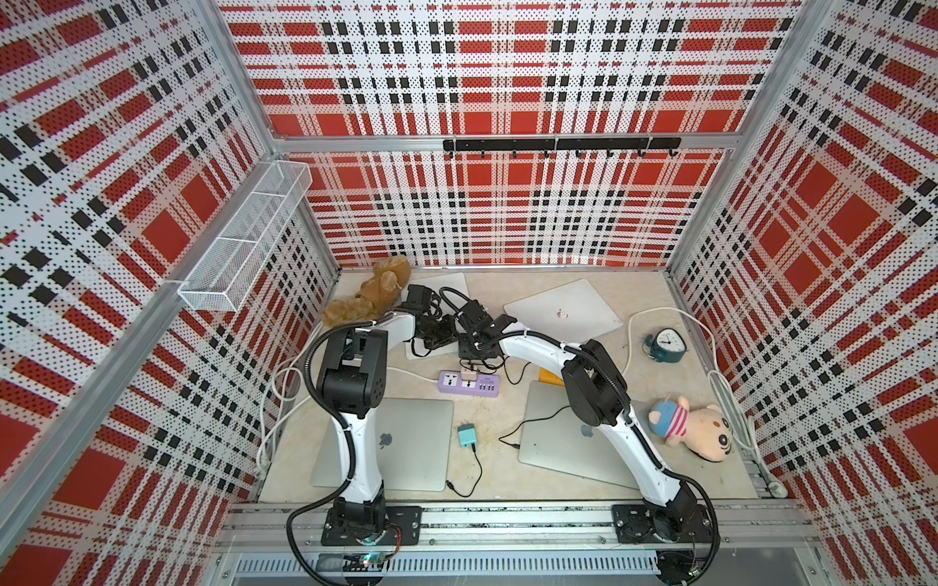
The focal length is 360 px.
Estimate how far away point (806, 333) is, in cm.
75.6
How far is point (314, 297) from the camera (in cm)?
117.5
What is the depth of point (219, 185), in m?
0.754
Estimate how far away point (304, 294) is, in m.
1.104
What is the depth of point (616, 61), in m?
0.787
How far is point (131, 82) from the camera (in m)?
0.571
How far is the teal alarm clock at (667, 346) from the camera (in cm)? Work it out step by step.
Edges: (658, 330), (676, 361)
True size ~ 9.5 cm
Size in the image = sqrt((676 - 658)**2 + (361 - 330)**2) = 36 px
Depth = focal length * true size / size in the image = 360 * 9.5 / 36 = 95.0 cm
